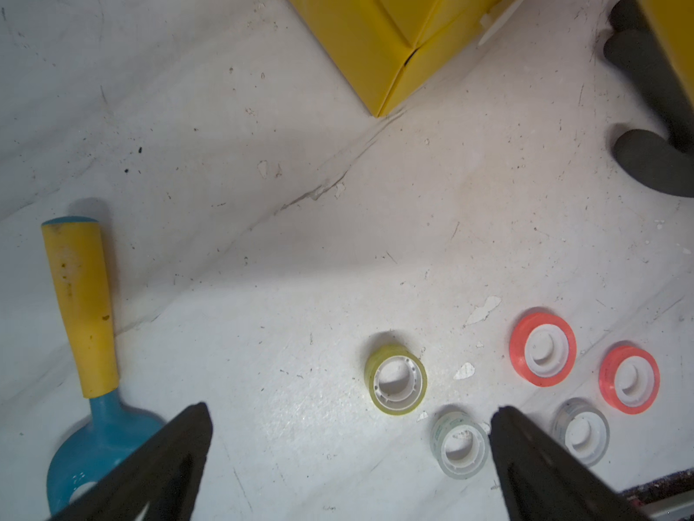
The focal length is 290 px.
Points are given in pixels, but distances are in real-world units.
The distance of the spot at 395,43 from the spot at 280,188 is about 11 centimetres.
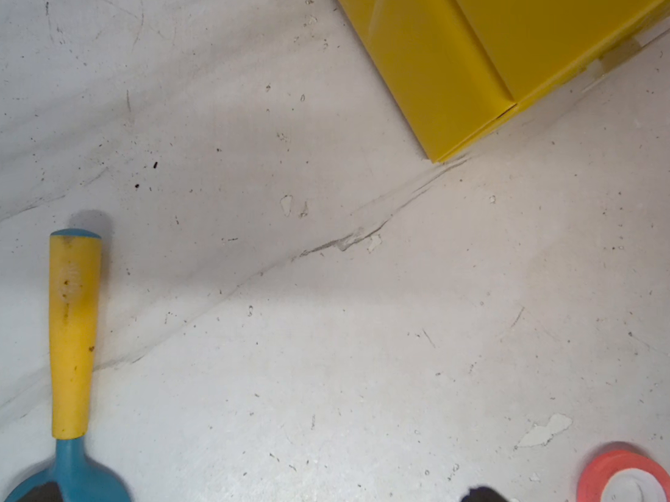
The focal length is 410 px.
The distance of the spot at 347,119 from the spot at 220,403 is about 17 centimetres.
